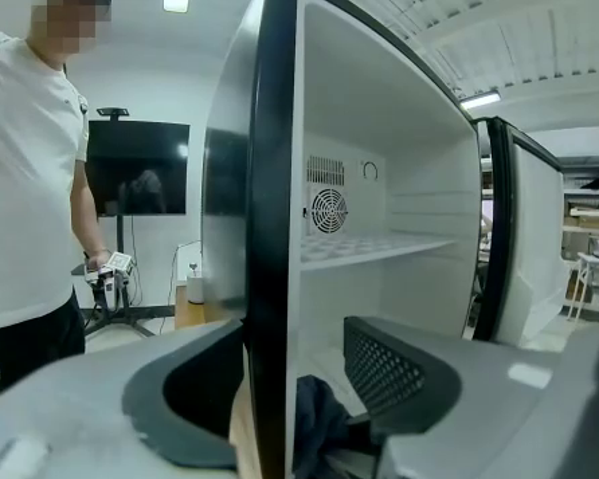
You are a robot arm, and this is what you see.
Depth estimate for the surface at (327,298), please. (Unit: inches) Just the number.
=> 15.7
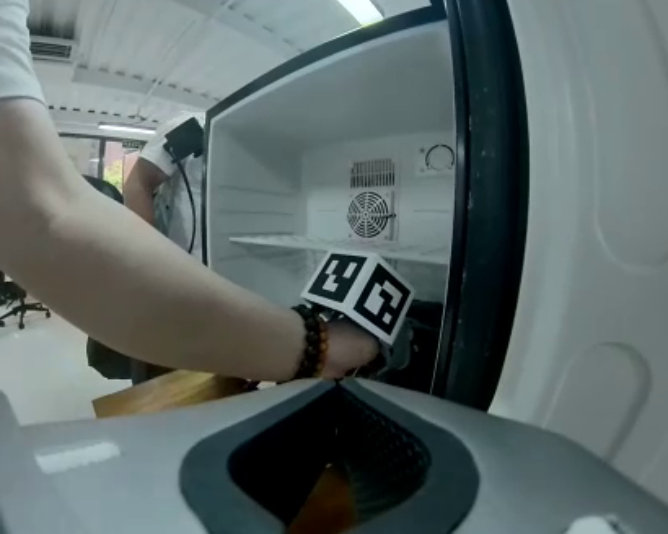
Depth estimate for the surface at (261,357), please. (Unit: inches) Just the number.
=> 8.1
